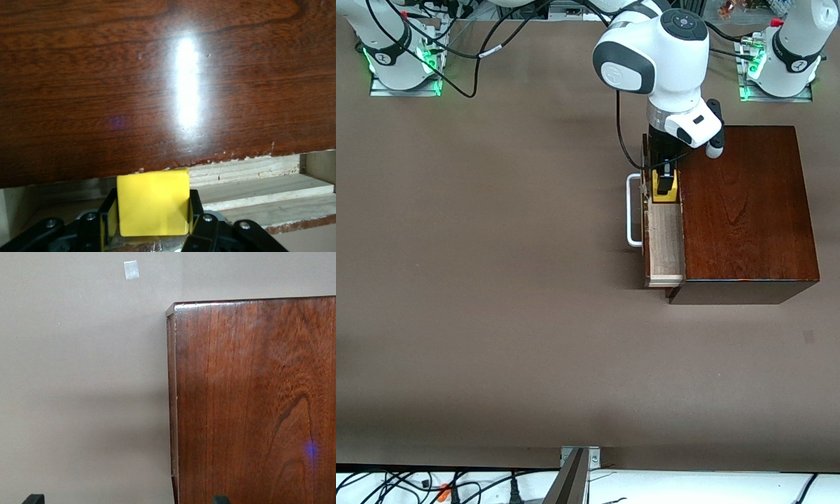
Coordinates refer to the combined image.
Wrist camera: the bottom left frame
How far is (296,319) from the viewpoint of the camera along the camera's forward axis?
34.6 cm

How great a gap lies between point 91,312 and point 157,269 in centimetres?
14.4

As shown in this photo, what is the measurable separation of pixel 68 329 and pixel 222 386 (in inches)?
12.97

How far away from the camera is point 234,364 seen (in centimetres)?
35.1

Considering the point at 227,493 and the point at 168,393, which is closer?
the point at 227,493

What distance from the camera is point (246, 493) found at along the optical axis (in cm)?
38.3

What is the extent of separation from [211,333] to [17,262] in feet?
1.304

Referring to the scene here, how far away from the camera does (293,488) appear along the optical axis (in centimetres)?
38.6

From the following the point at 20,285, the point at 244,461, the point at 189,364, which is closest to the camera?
the point at 189,364

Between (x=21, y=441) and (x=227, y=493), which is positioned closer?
(x=227, y=493)

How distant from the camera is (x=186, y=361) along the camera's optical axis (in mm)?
346

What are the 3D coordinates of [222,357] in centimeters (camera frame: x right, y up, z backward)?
(6.4, 2.4, -34.8)

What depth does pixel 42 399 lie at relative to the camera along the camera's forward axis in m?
0.555

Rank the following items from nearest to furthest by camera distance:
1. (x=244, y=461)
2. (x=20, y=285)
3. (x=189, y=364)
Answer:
1. (x=189, y=364)
2. (x=244, y=461)
3. (x=20, y=285)

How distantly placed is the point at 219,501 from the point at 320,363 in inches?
11.00

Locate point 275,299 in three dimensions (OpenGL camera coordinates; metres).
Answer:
(0.123, 0.090, -0.342)

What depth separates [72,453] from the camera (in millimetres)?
579

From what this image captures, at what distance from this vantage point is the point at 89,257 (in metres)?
0.514

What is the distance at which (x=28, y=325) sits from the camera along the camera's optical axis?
1.732 ft

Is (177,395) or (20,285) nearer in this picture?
(177,395)

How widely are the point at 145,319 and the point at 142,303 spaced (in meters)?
0.029

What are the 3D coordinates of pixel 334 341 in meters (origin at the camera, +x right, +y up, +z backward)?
(0.197, 0.043, -0.354)

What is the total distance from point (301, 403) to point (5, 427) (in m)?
0.545
